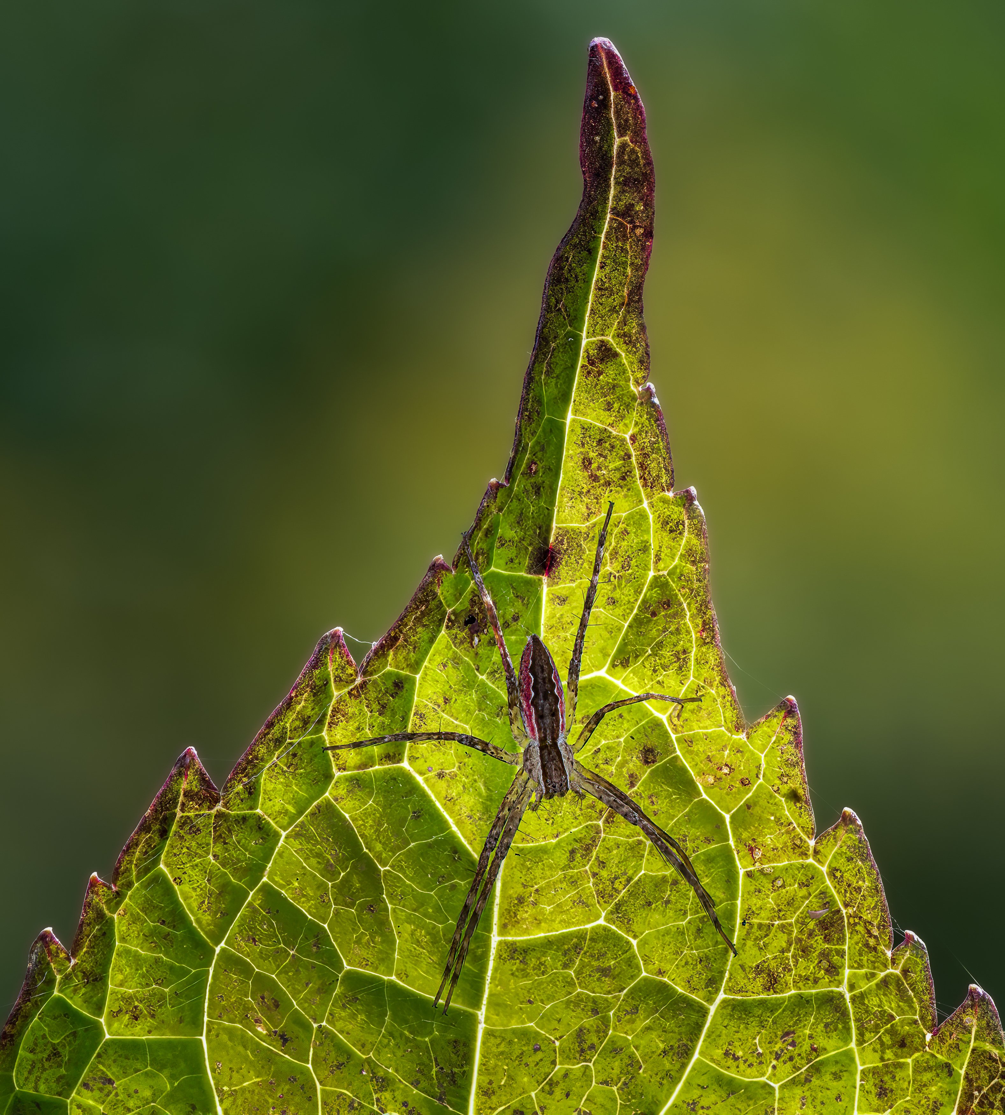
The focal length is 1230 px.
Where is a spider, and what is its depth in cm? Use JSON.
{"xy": [542, 762], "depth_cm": 8.2}
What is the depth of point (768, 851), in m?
0.075
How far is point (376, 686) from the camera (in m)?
0.075
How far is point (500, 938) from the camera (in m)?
0.075
